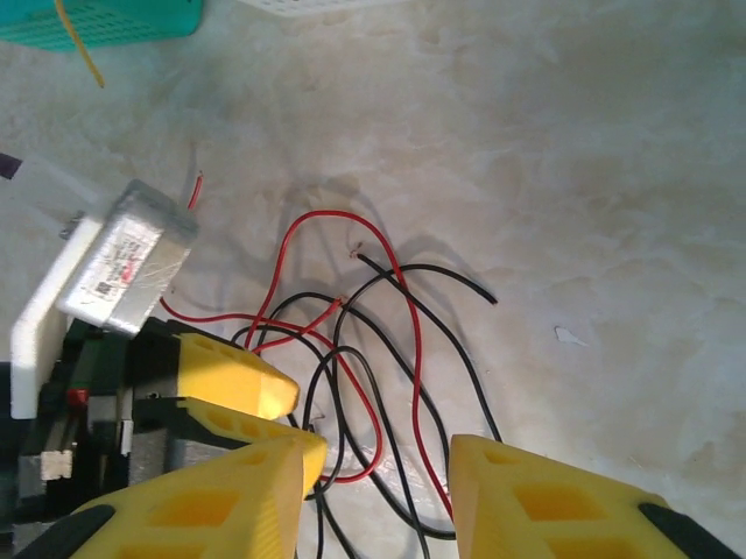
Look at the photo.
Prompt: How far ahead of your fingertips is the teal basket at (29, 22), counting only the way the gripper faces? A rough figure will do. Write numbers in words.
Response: twenty-eight centimetres

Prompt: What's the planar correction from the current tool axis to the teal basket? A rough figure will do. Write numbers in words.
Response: left: twenty-three centimetres and up: ten centimetres

